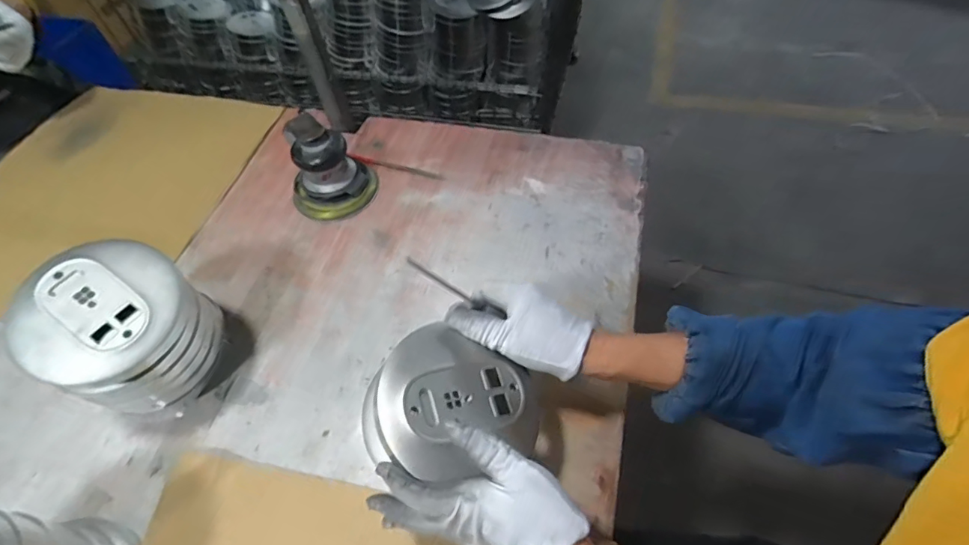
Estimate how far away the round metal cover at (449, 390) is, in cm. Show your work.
Edge pixels: (362, 406), (539, 407)
True size ≈ 14.0 cm
Size in the image = √((539 − 362)² + (407 − 406)²) = 177 px
Focal length ≈ 490 px
Distance from the camera = focal length × true size ÷ size in the image = 490 × 14.0 ÷ 177 = 38.8 cm
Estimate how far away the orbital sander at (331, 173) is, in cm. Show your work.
Edge pixels: (308, 112), (308, 218)
True size ≈ 14.1 cm
Size in the image = 218 − 112 = 106 px
Distance from the camera = focal length × true size ÷ size in the image = 490 × 14.1 ÷ 106 = 65.2 cm
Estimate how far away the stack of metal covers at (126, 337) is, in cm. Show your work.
Edge pixels: (4, 323), (223, 323)
True size ≈ 21.5 cm
Size in the image = 223 − 4 = 219 px
Distance from the camera = focal length × true size ÷ size in the image = 490 × 21.5 ÷ 219 = 48.1 cm
